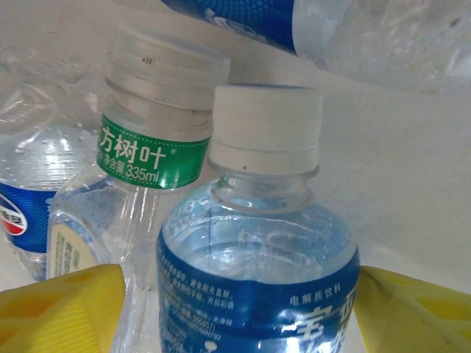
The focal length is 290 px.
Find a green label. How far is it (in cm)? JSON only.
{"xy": [137, 159], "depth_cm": 9.2}
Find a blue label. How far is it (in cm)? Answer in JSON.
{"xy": [23, 206], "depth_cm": 12.6}
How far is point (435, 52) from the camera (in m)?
0.08
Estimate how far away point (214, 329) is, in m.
0.07
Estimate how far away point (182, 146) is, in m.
0.09
